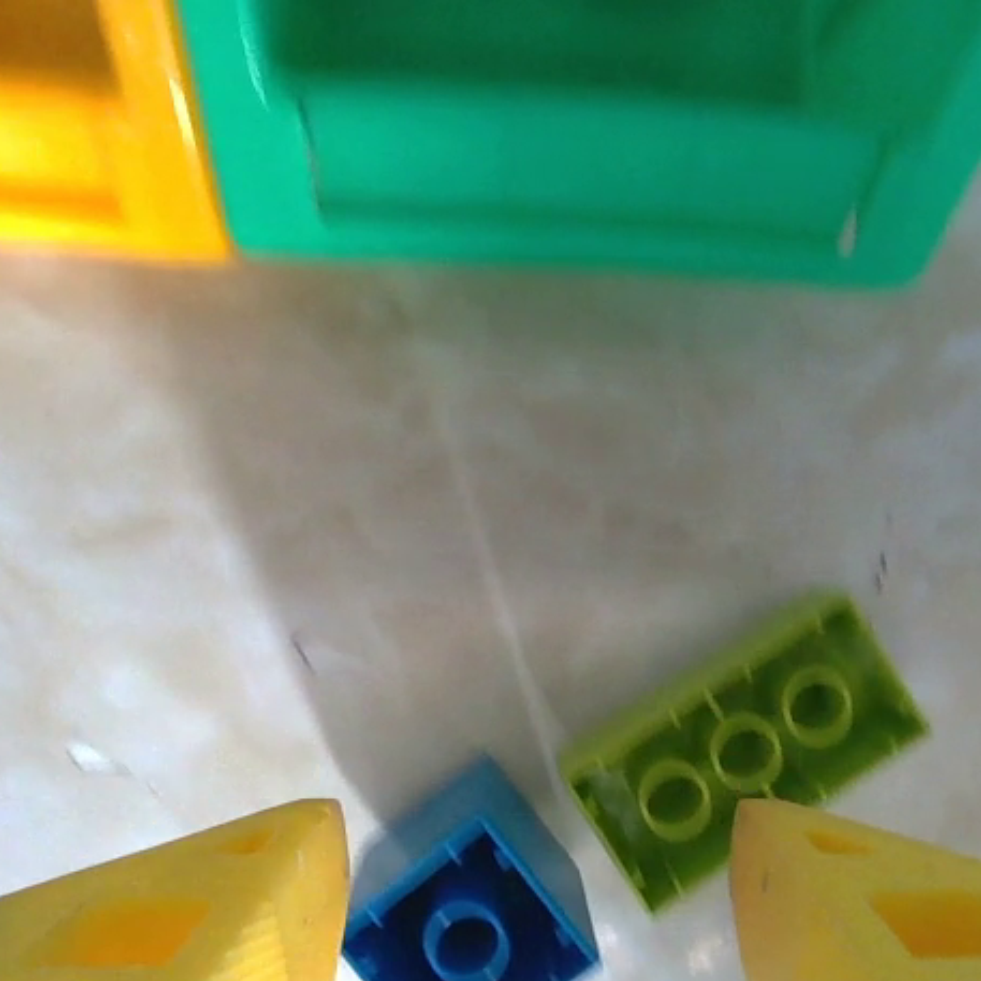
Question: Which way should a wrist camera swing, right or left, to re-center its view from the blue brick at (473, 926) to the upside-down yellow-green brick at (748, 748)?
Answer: right

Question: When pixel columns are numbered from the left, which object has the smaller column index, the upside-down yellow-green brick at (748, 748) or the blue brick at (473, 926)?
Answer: the blue brick

